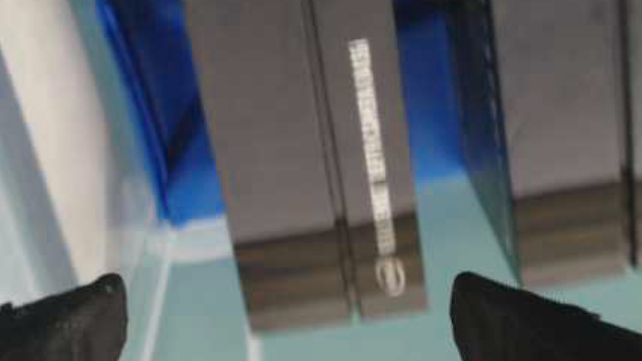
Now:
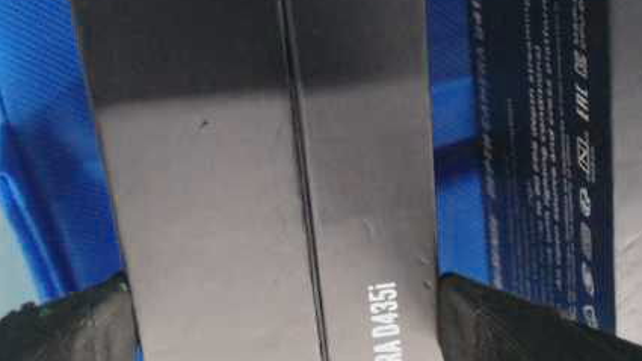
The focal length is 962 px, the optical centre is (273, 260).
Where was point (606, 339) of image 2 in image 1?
on the gripper
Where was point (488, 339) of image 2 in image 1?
on the gripper
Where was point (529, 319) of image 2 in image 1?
on the gripper
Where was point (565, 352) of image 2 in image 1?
on the gripper
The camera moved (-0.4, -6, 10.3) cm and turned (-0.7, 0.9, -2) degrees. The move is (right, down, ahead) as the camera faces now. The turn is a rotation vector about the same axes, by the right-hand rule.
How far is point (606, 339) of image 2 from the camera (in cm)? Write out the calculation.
Match in image 1: it moves with the camera, so can't triangulate
Depth by eye ≈ 12.2 cm
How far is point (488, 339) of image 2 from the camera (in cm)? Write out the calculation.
Match in image 1: it moves with the camera, so can't triangulate
Depth by eye ≈ 13.3 cm
